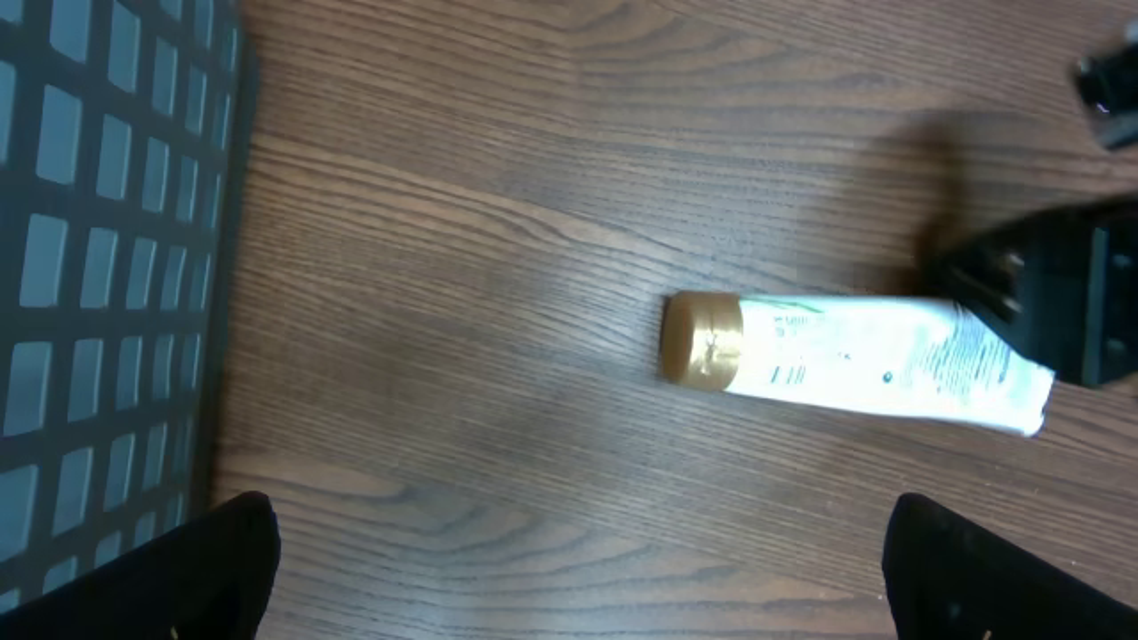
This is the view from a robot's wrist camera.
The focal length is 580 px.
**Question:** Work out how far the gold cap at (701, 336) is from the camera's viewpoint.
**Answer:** Approx. 27.8 cm.

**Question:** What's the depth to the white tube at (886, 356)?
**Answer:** Approx. 27.8 cm.

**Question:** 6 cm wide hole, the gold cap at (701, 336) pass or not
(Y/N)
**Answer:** Y.

